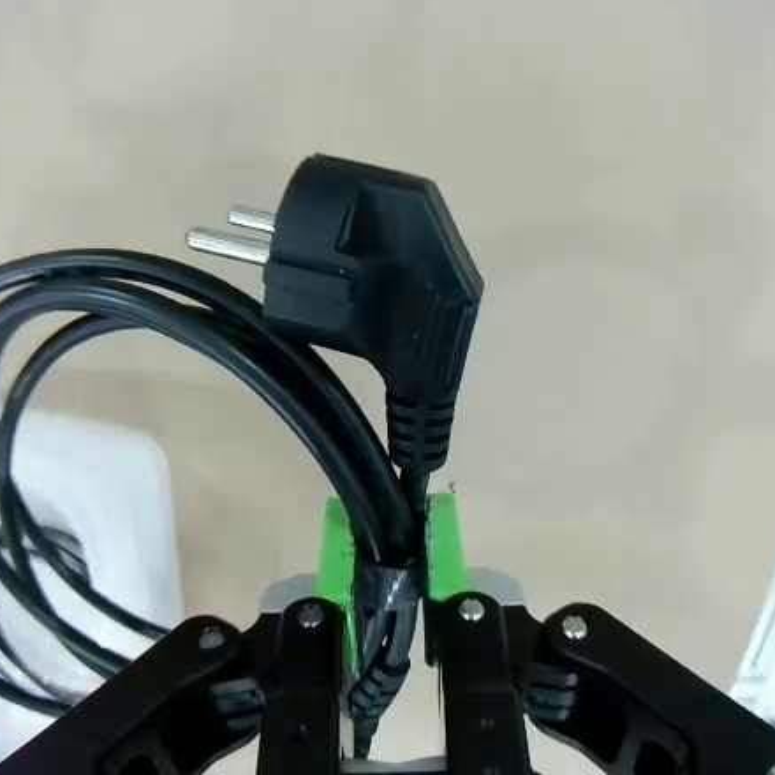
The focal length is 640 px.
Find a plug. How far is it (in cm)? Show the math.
Position in the image: (370, 273)
Opposite edges: (320, 346), (452, 221)
Apparent size = √((452 - 320)² + (346 - 221)²) = 182 px
Real size ≈ 3.4 cm
Distance from the camera = focal length × real size / apparent size = 640 × 3.4 / 182 = 12.0 cm
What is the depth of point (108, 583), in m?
0.241
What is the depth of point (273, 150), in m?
0.306
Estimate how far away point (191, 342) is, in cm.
12.3
